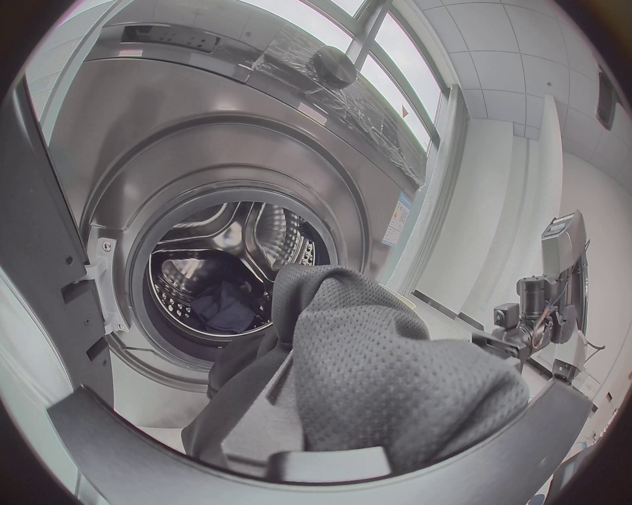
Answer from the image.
<question>Find which of the spot at pixel x=357, y=188 and the spot at pixel x=220, y=337 lies farther from the camera.</question>
<answer>The spot at pixel x=220, y=337.</answer>
<question>How far is the spot at pixel x=167, y=330 away from the spot at pixel x=220, y=337?</question>
<answer>About 11.9 cm.</answer>
<question>Could you estimate how much farther the spot at pixel x=463, y=243 is from the camera than the spot at pixel x=167, y=330?</question>
<answer>About 153.4 cm.</answer>
<question>Is the camera more than 300 cm away from the spot at pixel x=466, y=183?</question>
<answer>Nope.</answer>
<question>Estimate the camera's range to the spot at pixel x=423, y=121.</question>
<answer>About 132.9 cm.</answer>
